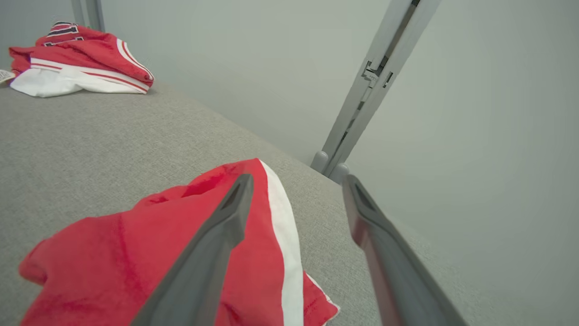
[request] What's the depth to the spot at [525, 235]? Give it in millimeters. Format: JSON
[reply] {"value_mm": 499}
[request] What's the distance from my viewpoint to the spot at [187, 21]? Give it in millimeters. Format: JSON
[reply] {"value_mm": 662}
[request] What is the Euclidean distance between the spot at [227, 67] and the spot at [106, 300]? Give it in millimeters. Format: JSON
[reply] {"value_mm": 671}
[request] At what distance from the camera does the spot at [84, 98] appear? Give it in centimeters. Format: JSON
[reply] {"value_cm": 32.8}
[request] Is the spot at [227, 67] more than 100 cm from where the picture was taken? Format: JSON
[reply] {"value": false}
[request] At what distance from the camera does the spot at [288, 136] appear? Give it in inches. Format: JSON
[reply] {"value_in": 26.9}
